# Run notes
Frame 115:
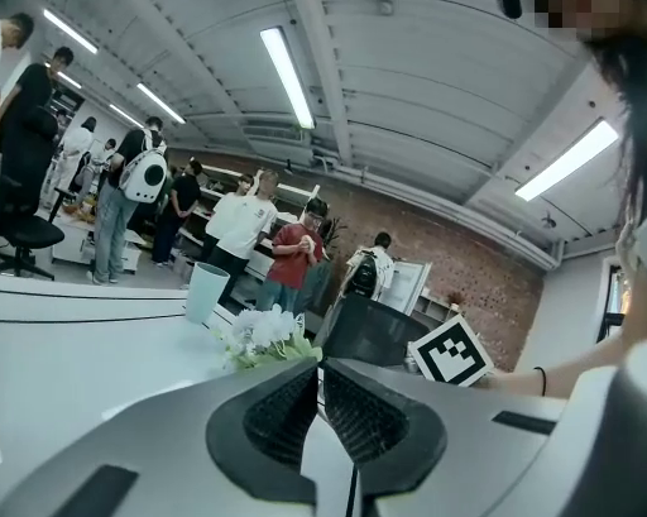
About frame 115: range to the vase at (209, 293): 0.35 m
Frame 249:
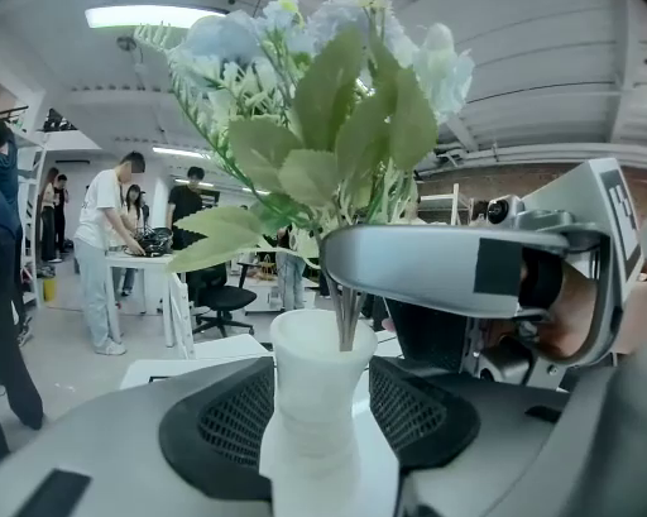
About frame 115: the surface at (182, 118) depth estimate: 2.62 m
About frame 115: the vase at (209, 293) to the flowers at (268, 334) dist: 0.18 m
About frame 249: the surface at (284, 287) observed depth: 2.02 m
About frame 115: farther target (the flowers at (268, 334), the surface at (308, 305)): the surface at (308, 305)
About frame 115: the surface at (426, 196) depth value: 2.28 m
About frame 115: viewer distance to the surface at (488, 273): 2.28 m
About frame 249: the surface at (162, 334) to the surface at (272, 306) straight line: 1.25 m
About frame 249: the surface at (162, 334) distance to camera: 1.38 m
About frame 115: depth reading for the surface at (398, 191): 2.50 m
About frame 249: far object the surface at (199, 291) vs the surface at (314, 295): the surface at (314, 295)
